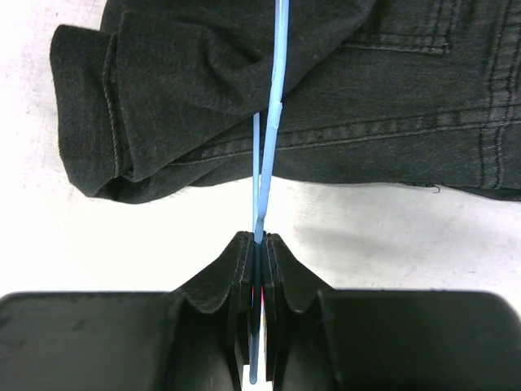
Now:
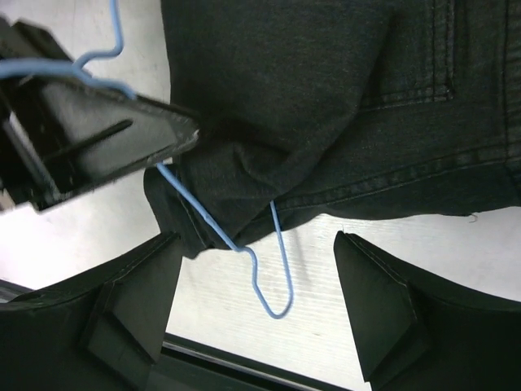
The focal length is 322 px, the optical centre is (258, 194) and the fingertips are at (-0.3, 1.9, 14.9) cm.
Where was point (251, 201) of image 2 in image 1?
[201, 116]
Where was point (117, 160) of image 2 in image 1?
out of view
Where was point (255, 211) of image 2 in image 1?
[197, 138]
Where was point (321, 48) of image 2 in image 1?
out of view
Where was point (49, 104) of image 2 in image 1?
out of view
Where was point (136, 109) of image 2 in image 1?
out of view
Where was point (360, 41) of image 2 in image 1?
out of view
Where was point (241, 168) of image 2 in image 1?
[205, 59]
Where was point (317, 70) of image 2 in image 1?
out of view
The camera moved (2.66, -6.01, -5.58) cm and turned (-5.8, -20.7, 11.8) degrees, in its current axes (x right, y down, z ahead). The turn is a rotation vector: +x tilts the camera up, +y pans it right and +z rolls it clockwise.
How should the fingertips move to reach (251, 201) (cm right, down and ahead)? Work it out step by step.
Same point in image 1: (201, 116)
Lens distortion: small
Corrected for the turn = (201, 116) rotated by (5.8, 20.7, -11.8) degrees = (299, 83)
Parallax in y = 83 - 201 = -118 px
Pixels from centre = 83 - 194 = -111 px
Depth = (focal length × move down - pixels from centre × move ahead) / parallax = (322 × (-6.01) - (-111) × (-5.58)) / (-118) = (-1935.22 - 619.38) / (-118) = -2554.6 / (-118) = 21.6 cm
Right of the camera = (x - centre x) × depth / focal length = (251 - 258) × 21.6 / 322 = -0.5 cm
Down from the camera = (y - centre y) × depth / focal length = (201 - 194) × 21.6 / 322 = 0.5 cm
Offset = (right, down, depth) - fingertips = (-0.5, 0.5, 21.6) - (-0.3, 1.9, 14.9) = (-0.2, -1.4, 6.7) cm
Between the fingers? no
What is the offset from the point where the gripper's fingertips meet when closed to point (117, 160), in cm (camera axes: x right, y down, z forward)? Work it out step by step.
Same point in image 1: out of view, so can't triangulate
Estimated depth ≈ 17.1 cm
Right of the camera = (x - centre x) × depth / focal length = (117 - 258) × 17.1 / 322 = -7.5 cm
Down from the camera = (y - centre y) × depth / focal length = (160 - 194) × 17.1 / 322 = -1.8 cm
Offset = (right, down, depth) - fingertips = (-7.5, -1.8, 17.1) - (-0.3, 1.9, 14.9) = (-7.2, -3.7, 2.2) cm
Between the fingers? no
